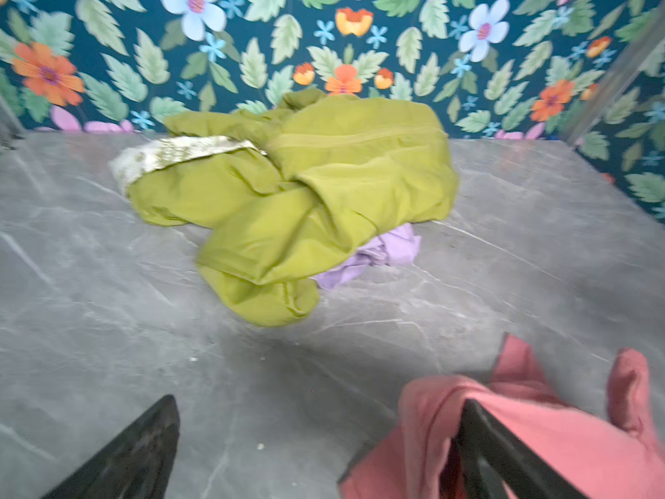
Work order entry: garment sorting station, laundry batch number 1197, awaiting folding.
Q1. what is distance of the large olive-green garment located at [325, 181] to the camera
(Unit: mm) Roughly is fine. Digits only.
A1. 288

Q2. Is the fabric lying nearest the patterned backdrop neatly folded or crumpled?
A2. Crumpled in a heap

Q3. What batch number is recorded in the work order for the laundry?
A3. Batch number 1197

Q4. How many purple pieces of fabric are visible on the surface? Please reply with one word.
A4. One

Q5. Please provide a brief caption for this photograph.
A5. Crumpled garments on a grey marbled surface

